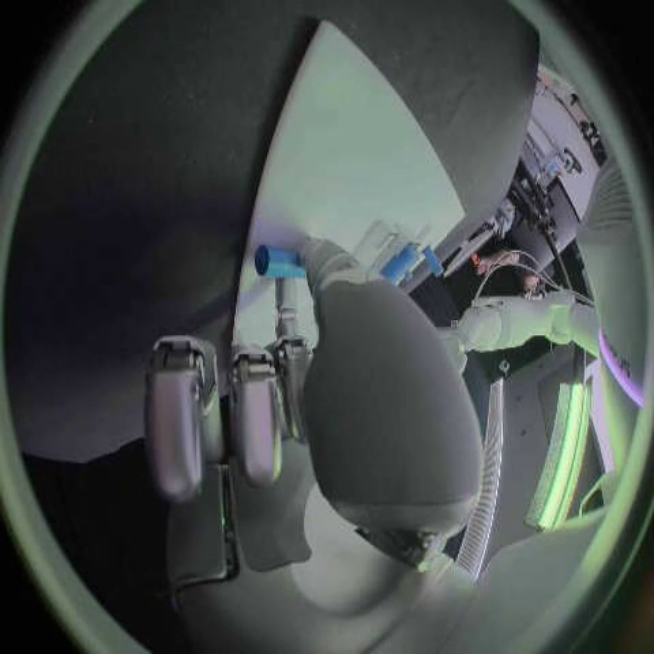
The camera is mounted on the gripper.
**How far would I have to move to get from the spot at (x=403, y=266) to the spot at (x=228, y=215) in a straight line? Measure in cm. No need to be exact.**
Approximately 17 cm.

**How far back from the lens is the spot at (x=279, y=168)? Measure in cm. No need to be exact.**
Approximately 7 cm.

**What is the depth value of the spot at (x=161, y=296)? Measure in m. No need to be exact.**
Approximately 0.08 m.

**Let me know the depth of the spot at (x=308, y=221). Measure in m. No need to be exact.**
Approximately 0.11 m.

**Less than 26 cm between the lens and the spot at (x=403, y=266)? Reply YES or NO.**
YES.

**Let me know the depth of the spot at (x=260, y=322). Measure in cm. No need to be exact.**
Approximately 17 cm.

